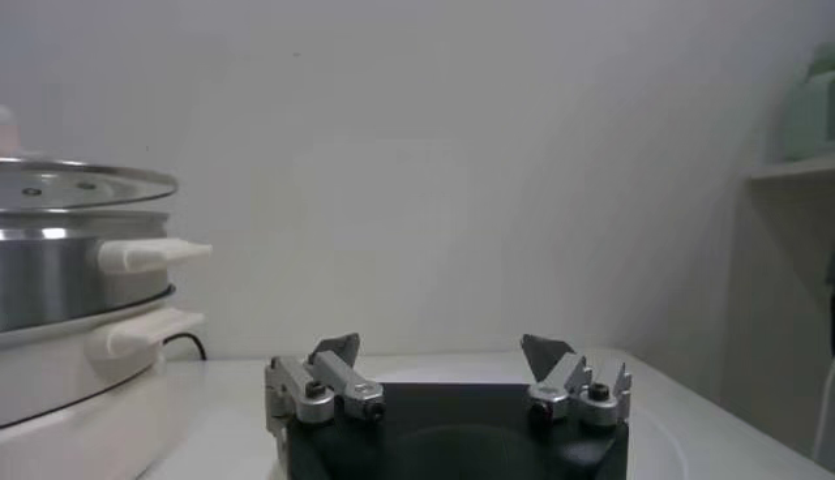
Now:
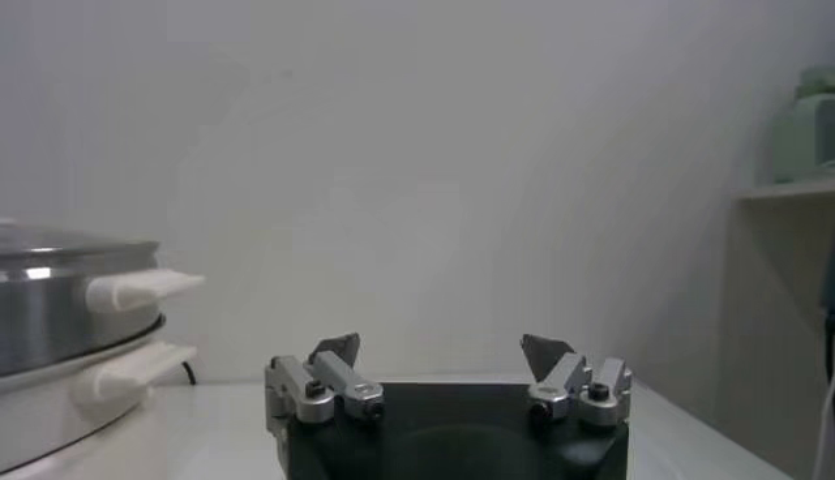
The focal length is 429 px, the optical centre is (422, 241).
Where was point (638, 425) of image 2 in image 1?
[640, 406]
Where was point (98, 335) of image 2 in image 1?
[110, 297]
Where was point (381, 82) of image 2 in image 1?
[387, 62]
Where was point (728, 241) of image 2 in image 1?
[735, 223]
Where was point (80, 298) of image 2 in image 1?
[92, 258]
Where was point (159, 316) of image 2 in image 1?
[169, 286]
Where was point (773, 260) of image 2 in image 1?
[781, 241]
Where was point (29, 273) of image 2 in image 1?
[45, 232]
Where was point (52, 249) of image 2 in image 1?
[66, 211]
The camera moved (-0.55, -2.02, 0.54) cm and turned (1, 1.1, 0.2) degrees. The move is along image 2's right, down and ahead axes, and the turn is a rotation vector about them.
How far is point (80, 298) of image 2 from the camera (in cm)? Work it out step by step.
Same point in image 1: (92, 258)
Lens distortion: small
With the camera's turn undone = (92, 258) rotated by (-1, -1.1, -0.2) degrees = (78, 267)
Shift in y = 267 - 298 = -31 px
Pixels from centre = 267 - 241 = 26 px
Depth = (focal length * move down - pixels from centre * move ahead) / shift = (429 * (-2.02) - 26 * 0.54) / (-31) = (-866.58 - 14.04) / (-31) = -880.62 / (-31) = 28.4 cm
